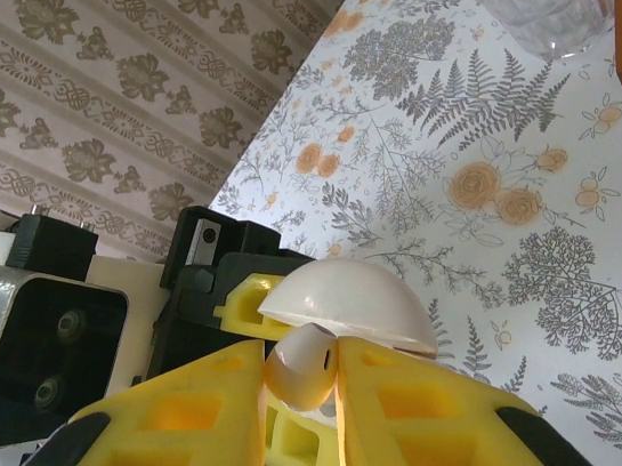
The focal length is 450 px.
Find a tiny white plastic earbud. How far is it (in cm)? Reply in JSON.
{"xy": [300, 368], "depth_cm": 8.3}
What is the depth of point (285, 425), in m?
0.12
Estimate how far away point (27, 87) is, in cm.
56.5
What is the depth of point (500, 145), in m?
0.34
